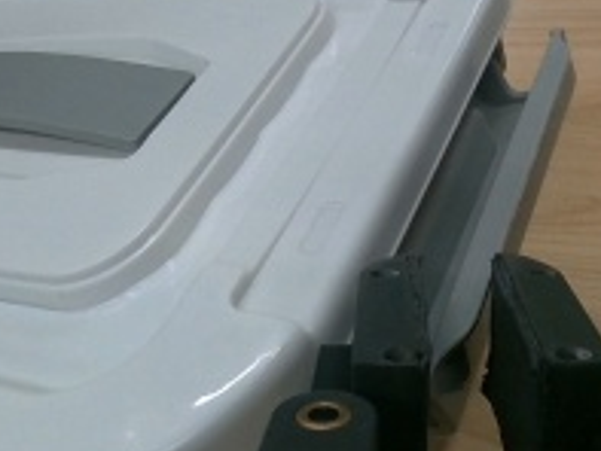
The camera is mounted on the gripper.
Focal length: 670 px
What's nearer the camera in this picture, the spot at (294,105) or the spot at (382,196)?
the spot at (382,196)
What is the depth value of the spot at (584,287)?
9.1in
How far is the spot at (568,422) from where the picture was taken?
2.7in
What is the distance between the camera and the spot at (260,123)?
5.8in
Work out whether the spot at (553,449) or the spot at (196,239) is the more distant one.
the spot at (196,239)
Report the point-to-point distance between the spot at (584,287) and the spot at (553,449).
7.0in
